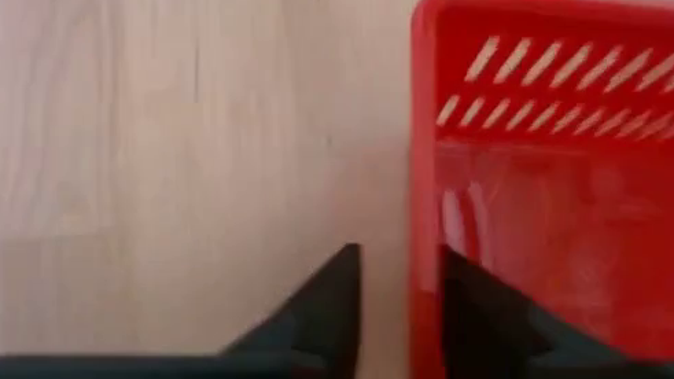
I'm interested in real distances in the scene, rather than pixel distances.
Input: Measure the straight-line distance from the spot at x=257, y=78 to the spot at x=209, y=158.
Output: 2.8 cm.
Input: Which of the spot at x=585, y=202 and the spot at x=578, y=61 is at the greater distance from the camera?
Output: The spot at x=585, y=202.
Input: How far is the spot at x=260, y=187 located from the spot at x=6, y=164?
Output: 6.9 cm.
Input: Give me the direct distance from the spot at x=585, y=202 to the spot at x=578, y=61.
Output: 5.0 cm.
